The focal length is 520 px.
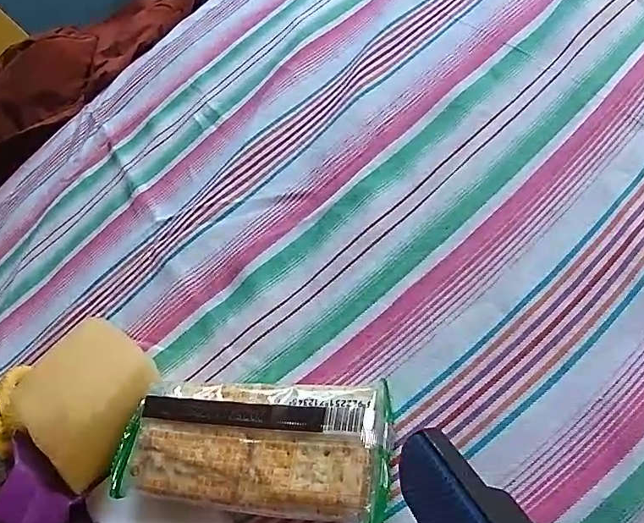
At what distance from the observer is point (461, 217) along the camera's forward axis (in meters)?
0.230

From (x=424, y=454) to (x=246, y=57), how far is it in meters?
0.326

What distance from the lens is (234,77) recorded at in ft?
1.163

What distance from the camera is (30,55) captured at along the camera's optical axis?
0.489 meters

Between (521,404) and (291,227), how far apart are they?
14.4cm

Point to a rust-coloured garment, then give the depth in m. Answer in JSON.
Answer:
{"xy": [33, 92], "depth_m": 0.493}

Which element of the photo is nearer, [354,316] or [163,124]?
[354,316]

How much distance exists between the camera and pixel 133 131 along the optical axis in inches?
14.67

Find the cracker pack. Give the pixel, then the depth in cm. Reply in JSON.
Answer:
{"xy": [261, 460], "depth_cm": 17.8}

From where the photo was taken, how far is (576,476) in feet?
0.518

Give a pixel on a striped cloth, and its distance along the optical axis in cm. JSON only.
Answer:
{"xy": [481, 126], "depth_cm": 25.0}

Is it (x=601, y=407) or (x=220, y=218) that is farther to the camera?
(x=220, y=218)

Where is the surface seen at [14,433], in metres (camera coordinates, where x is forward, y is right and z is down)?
(0.221, -0.152, 0.089)

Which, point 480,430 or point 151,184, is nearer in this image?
point 480,430

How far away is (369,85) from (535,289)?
0.156 meters

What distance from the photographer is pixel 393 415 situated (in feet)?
0.640

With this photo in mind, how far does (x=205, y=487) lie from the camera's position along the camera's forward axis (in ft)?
0.578

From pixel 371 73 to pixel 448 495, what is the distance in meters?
0.256

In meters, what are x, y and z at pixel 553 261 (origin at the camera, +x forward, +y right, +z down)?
(0.202, 0.098, -0.001)

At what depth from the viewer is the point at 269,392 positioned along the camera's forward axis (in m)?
0.195
